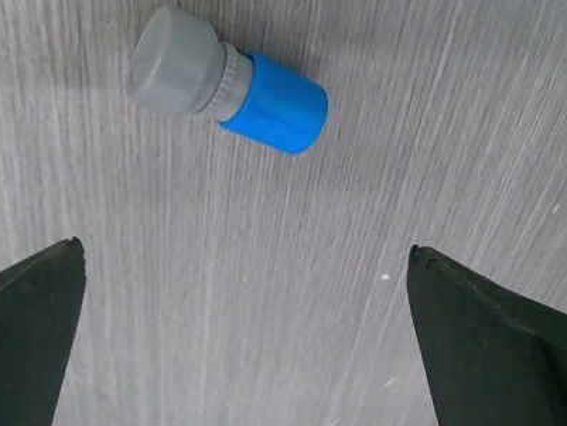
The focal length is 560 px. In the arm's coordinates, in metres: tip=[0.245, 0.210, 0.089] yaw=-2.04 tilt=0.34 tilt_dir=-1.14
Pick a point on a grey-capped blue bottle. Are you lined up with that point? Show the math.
Grey-capped blue bottle: at (184, 71)
Going straight down, the gripper lands at: (204, 125)
Gap right in the image ≈ -0.009 m
Gap up in the image ≈ 0.036 m
Image right, in the arm's axes = (cos(yaw), sin(yaw)) = (cos(-2.04), sin(-2.04)) = (-0.452, -0.892)
Image up, in the arm's axes = (-sin(yaw), cos(yaw)) = (0.892, -0.452)
Move = gap right · image right + gap up · image up = -0.009 · (-0.452, -0.892) + 0.036 · (0.892, -0.452) = (0.036, -0.008) m
Target = tip + move = (0.245, 0.210) + (0.036, -0.008) = (0.281, 0.202) m
Length of the move = √(0.036² + (-0.008)²) = 0.037 m
Lined up (within 0.02 m)? 0.037 ≥ 0.02, so no
